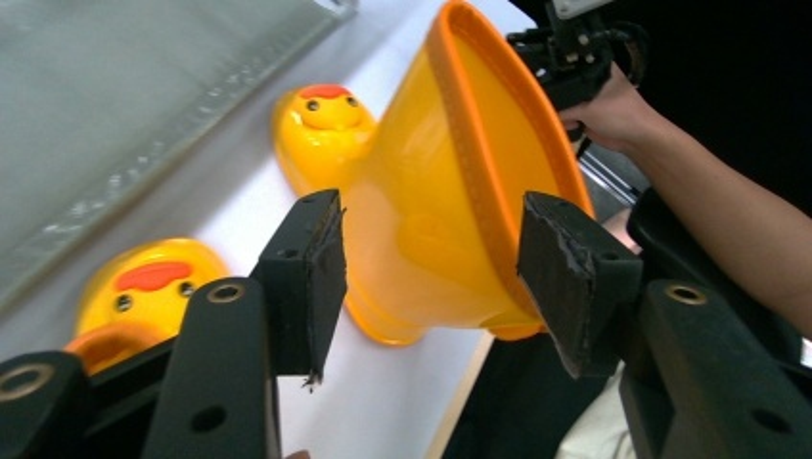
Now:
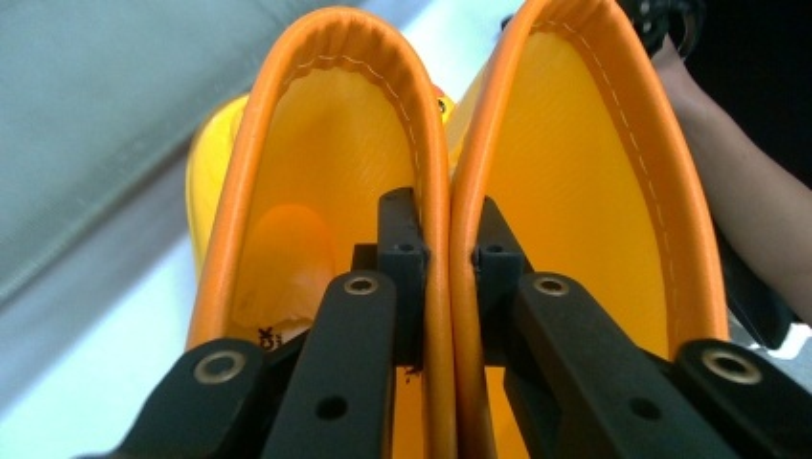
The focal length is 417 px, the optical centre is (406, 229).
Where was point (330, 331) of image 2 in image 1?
on the gripper
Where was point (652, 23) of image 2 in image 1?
[594, 54]
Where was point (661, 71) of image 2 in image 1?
[614, 99]
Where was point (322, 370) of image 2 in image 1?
on the gripper
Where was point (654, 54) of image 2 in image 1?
[604, 83]
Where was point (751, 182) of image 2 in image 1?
[727, 202]
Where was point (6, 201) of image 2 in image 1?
out of view
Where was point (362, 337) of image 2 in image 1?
on the gripper
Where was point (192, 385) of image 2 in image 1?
on the gripper
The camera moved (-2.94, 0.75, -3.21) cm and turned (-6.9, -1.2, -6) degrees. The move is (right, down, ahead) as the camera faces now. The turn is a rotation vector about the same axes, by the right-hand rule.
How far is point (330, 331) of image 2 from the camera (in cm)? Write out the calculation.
Same point in image 1: it moves with the camera, so can't triangulate
Depth by eye ≈ 6.5 cm
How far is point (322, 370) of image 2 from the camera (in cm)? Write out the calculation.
Same point in image 1: it moves with the camera, so can't triangulate
Depth by eye ≈ 5.8 cm
